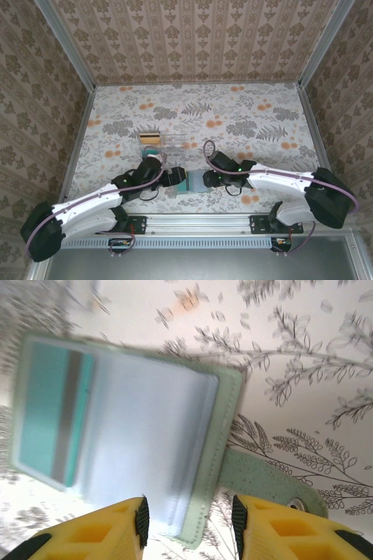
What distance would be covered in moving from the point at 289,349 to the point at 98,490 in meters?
0.139

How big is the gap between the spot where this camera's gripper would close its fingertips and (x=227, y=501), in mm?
38

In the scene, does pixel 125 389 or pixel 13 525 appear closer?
pixel 125 389

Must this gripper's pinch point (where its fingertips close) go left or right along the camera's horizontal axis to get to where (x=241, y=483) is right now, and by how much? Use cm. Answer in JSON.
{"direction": "right", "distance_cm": 2.7}

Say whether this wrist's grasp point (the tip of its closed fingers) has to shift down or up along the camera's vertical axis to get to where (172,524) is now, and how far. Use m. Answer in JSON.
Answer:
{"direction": "down", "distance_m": 0.025}

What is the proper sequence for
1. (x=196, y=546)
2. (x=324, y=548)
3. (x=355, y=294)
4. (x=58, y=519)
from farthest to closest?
(x=58, y=519) → (x=196, y=546) → (x=355, y=294) → (x=324, y=548)

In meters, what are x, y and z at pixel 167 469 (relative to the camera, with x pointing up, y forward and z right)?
(-0.028, 0.131, -0.012)

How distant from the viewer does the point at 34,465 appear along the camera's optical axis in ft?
0.524

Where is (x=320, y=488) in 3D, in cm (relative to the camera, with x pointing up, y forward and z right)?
(-3.4, 11.2, 6.6)

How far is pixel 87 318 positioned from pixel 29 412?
80mm

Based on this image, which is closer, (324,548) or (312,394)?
(324,548)

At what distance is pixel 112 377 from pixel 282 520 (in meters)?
0.116

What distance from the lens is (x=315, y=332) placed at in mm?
108

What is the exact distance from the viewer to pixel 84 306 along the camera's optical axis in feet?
0.480

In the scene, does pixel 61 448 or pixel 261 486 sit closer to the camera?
pixel 261 486

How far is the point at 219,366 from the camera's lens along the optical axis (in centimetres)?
12.3

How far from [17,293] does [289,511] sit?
217 mm

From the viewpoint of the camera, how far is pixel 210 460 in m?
0.124

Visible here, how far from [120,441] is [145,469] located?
0.074ft

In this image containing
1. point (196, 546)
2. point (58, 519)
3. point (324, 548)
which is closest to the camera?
point (324, 548)

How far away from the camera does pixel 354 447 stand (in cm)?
10.6

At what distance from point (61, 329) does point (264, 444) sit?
0.151 metres

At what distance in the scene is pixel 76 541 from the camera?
6.4cm

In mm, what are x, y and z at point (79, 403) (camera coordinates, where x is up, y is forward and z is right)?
(10, 145, -70)

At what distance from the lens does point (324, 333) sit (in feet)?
0.351

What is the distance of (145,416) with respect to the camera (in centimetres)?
13.3

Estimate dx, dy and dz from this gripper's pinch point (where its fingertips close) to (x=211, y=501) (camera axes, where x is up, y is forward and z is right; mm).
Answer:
(-10, 33, 12)
